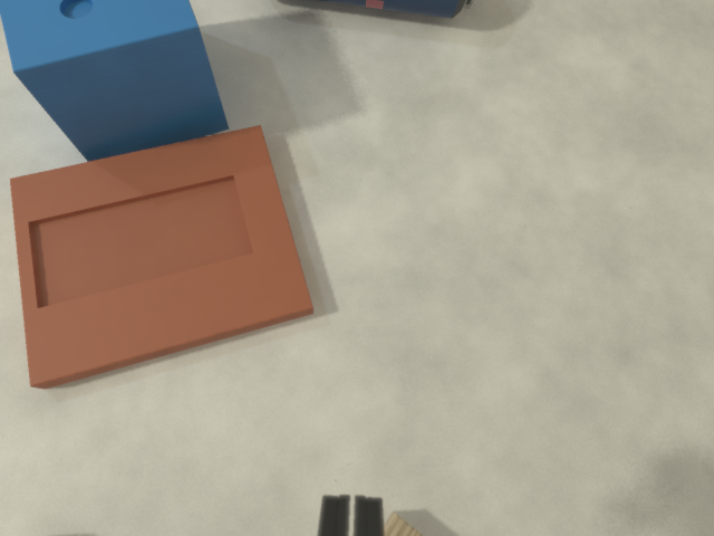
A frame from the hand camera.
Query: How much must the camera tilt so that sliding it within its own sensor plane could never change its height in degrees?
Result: 20
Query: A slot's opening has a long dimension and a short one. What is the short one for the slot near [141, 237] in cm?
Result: 5
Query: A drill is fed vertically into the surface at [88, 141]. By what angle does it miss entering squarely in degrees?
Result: 90
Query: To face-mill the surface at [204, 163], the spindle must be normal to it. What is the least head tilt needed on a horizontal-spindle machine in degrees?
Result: 90
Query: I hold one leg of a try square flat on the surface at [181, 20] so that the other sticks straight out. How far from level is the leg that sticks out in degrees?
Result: 90
